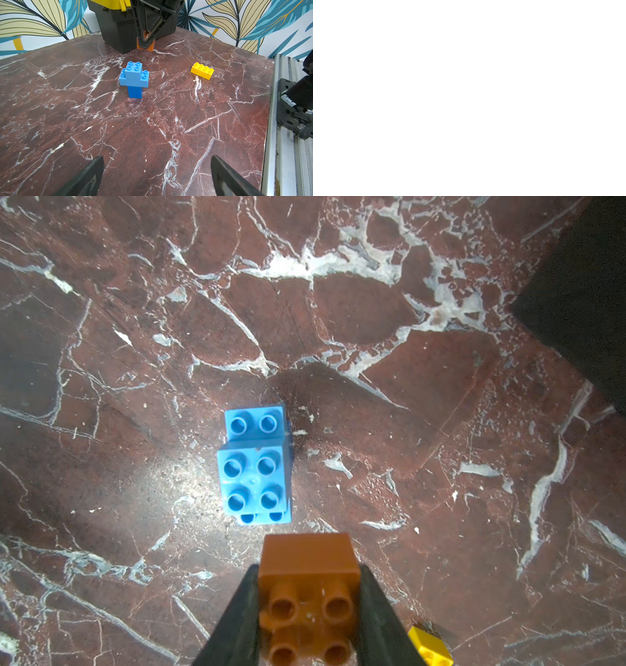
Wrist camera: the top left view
The approach-axis offset between the TCP and the yellow brick seen at 201,70 is 278 mm.
Measured sideways from the fingers, the position of the yellow brick seen at 201,70 is 144 mm to the right.
